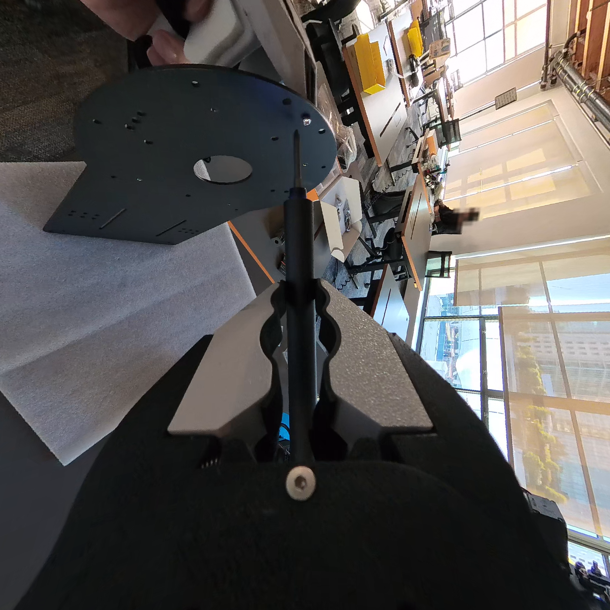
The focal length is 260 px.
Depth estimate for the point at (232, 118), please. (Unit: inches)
5.1 in
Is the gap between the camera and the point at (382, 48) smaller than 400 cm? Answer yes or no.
yes
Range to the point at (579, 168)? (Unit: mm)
4559 mm
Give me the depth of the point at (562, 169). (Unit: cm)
477.1 cm
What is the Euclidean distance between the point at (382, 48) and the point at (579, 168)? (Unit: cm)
490.7 cm
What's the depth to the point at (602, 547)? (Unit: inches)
82.2 in
